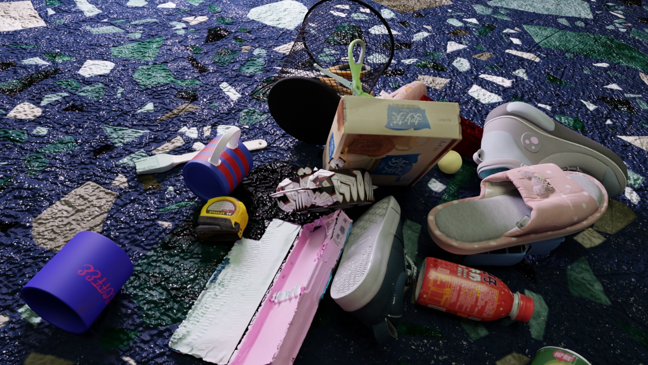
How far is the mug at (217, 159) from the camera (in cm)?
67.9
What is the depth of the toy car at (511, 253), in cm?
64.8
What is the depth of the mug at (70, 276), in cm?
53.3
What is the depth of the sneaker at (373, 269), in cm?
59.1
